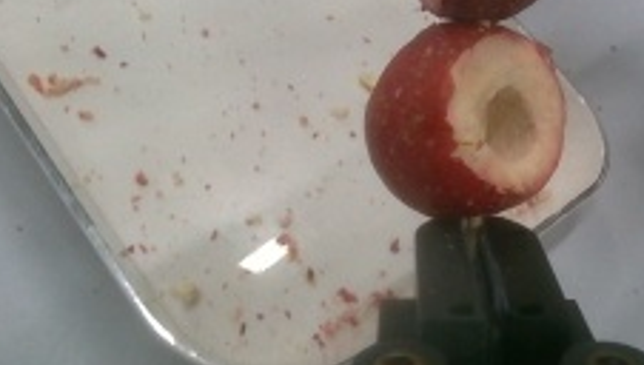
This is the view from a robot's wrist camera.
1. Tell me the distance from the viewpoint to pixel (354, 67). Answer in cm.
19.0 centimetres
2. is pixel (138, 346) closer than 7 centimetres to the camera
no
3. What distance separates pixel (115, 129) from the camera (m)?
0.151 metres
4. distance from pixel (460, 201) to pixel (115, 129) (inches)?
3.6 inches
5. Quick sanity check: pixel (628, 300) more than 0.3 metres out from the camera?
no
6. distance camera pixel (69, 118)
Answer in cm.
15.0 centimetres
